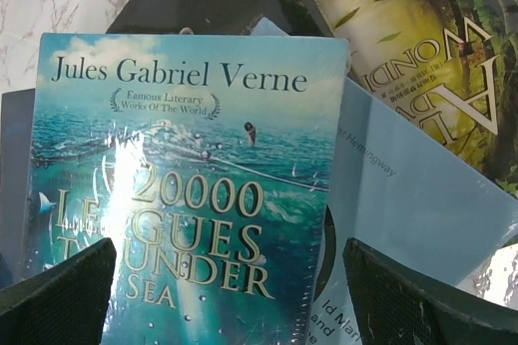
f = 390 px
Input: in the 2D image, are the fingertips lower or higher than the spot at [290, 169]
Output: lower
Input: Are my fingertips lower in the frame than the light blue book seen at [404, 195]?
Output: yes
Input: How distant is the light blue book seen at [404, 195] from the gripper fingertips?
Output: 80 millimetres
